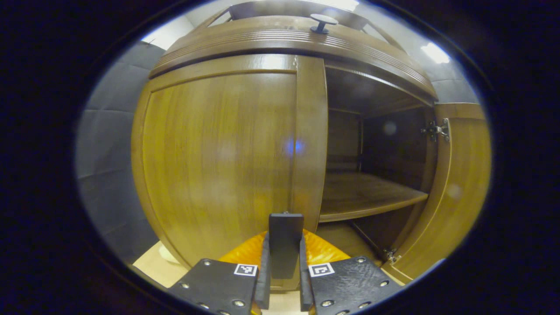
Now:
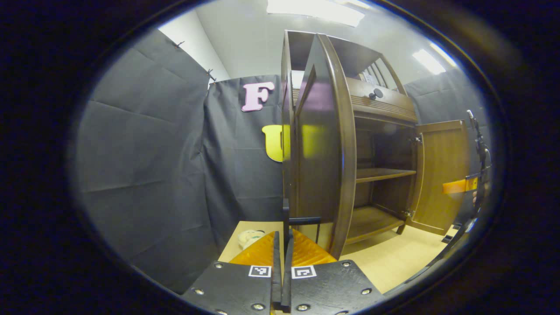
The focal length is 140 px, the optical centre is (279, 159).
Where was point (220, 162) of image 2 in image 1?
hidden
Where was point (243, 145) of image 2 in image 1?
hidden
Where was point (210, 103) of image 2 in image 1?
hidden
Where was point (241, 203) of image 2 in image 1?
hidden
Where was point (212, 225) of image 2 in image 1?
hidden
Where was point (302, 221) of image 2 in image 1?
moved
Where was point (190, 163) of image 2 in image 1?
hidden
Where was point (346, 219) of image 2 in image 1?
moved
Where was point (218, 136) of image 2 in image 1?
hidden
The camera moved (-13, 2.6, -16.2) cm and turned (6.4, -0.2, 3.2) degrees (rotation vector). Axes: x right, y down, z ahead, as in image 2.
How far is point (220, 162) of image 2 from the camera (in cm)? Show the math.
In image 1: hidden, so can't triangulate
Depth ≈ 105.1 cm
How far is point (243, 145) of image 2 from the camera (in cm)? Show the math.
In image 1: hidden, so can't triangulate
Depth ≈ 108.2 cm
